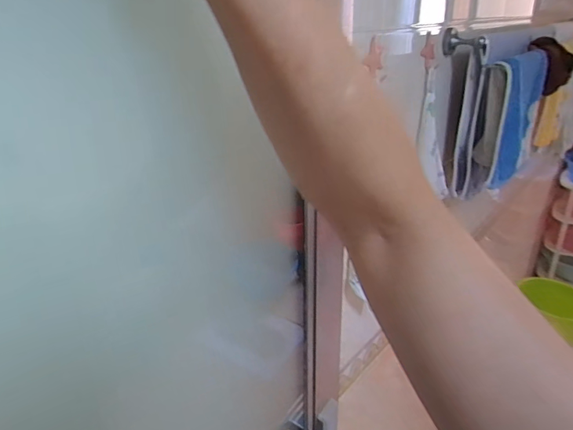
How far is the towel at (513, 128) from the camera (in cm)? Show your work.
Edges: (516, 55), (507, 182)
Actual span ≈ 25.3 cm
Span in pixels = √((516 − 507)² + (182 − 55)²) = 127 px
Focal length ≈ 400 px
Depth = focal length × actual span / span in pixels = 400 × 25.3 / 127 = 79.7 cm
